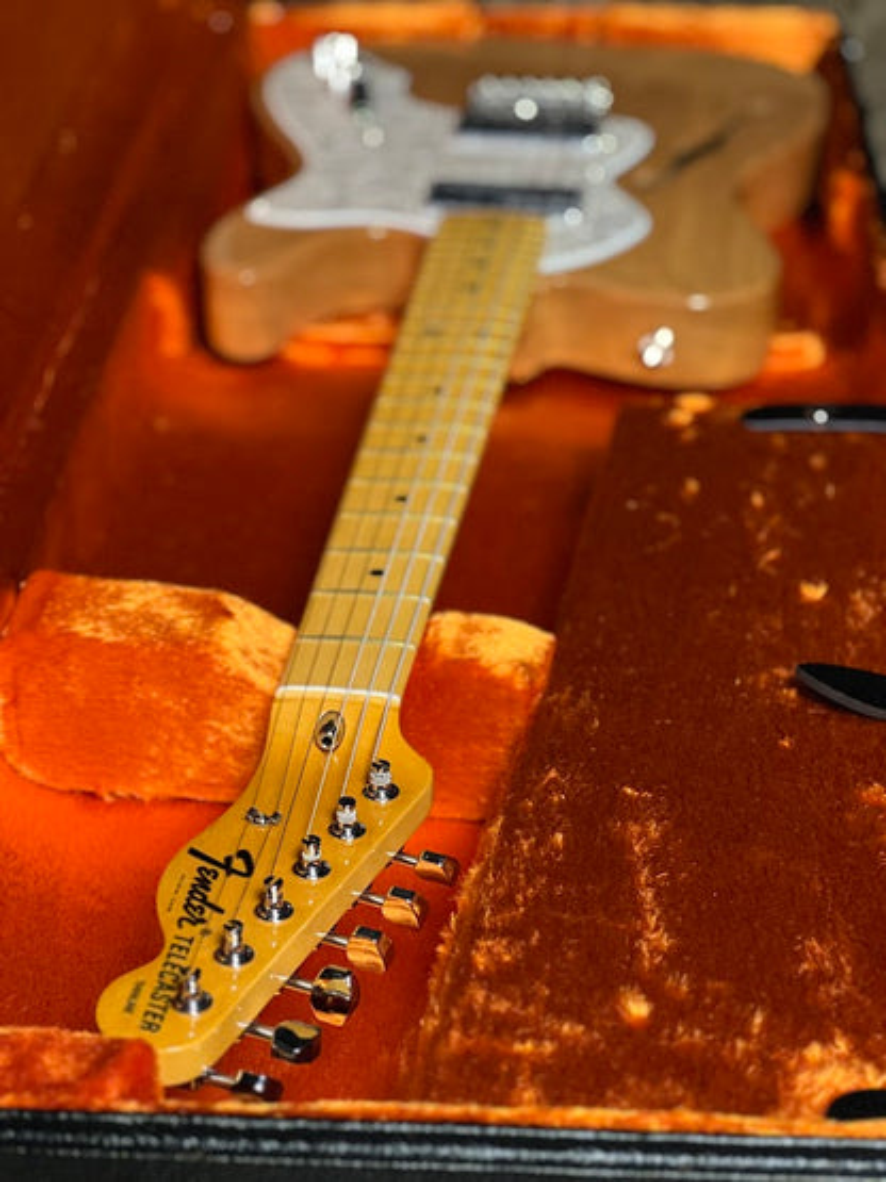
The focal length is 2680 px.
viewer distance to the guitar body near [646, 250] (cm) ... 148.8
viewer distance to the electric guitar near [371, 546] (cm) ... 127.0
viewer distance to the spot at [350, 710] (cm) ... 117.5
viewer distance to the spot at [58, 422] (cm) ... 135.3
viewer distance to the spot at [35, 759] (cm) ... 122.3
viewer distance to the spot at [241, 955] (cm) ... 106.1
